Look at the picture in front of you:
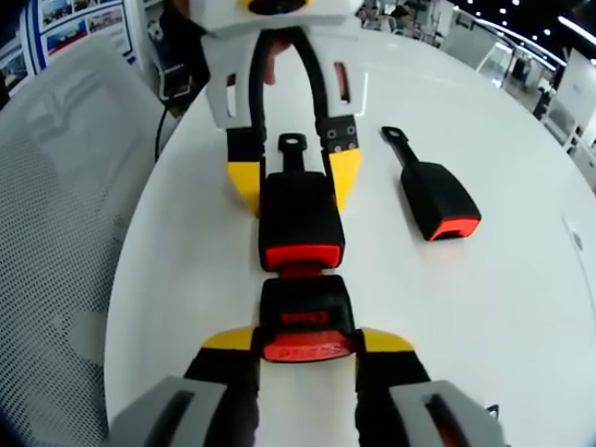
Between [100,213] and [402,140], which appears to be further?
[402,140]

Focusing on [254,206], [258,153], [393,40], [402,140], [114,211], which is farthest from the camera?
[393,40]

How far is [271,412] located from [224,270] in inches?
3.74

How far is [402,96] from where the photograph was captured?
0.318 m

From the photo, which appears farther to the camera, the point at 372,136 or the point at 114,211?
the point at 372,136

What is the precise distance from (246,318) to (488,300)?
0.591ft

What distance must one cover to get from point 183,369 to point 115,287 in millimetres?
88

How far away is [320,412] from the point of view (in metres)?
0.095

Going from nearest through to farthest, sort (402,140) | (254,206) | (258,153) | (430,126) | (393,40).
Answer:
(258,153) < (254,206) < (402,140) < (430,126) < (393,40)

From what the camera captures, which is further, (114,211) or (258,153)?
(114,211)

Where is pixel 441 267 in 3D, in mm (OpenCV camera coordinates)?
(107, 32, 146)

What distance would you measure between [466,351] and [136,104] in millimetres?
405

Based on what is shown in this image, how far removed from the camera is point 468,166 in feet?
0.713

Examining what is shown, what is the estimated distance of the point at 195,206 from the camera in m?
0.179

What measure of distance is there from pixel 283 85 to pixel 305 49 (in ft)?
0.806

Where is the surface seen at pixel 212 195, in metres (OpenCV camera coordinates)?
(-0.072, -0.024, 0.185)

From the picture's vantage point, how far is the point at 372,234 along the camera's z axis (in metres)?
0.163

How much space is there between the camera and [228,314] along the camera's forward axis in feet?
0.425

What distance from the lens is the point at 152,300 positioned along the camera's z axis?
131 millimetres

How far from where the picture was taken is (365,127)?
0.248 metres

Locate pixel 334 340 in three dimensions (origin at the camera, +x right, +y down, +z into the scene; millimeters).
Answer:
(16, 52, 93)

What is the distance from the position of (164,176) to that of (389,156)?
228 millimetres

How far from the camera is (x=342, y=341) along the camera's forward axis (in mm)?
93
